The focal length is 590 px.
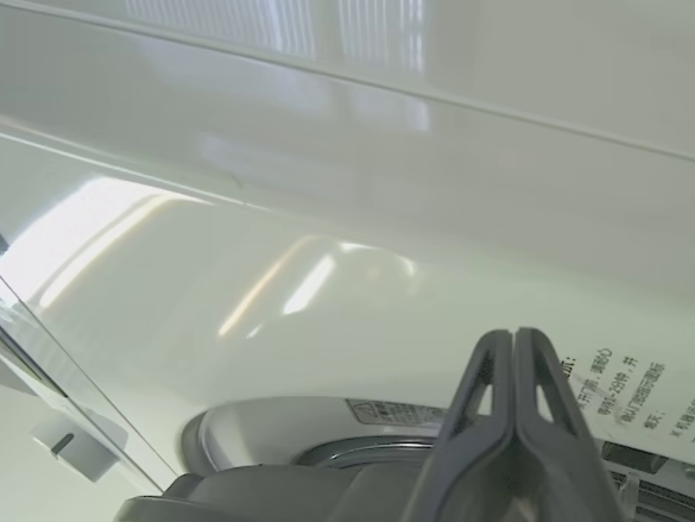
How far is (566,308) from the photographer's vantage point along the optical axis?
14.0 centimetres

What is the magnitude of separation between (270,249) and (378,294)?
34mm

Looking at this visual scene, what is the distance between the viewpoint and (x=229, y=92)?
18.8 cm

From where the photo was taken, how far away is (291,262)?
0.178 metres

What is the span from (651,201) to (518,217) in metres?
0.037

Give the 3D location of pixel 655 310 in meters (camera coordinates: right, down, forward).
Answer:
(0.072, 0.012, 0.128)

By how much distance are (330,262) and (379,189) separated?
26 mm

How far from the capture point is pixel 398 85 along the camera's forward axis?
0.595 ft

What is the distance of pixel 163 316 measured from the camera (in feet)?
0.781

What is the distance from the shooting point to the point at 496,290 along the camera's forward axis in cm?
14.7

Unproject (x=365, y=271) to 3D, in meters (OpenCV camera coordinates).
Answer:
(0.005, 0.003, 0.165)

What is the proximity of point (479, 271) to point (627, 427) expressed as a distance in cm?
7.0

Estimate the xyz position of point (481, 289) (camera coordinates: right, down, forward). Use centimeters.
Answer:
(3.4, 0.7, 14.9)

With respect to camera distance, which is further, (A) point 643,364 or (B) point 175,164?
(B) point 175,164

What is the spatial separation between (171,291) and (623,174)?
15.5 cm

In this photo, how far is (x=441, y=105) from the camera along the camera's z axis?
17.5 centimetres

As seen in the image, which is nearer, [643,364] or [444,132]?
[643,364]

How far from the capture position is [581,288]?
13.5 centimetres

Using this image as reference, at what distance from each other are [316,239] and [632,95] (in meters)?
0.106

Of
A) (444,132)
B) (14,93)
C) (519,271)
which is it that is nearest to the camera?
(519,271)

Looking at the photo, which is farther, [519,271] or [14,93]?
[14,93]

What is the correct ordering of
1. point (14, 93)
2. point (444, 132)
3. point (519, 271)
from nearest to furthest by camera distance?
1. point (519, 271)
2. point (444, 132)
3. point (14, 93)

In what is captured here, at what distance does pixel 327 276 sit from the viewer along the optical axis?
0.572 ft
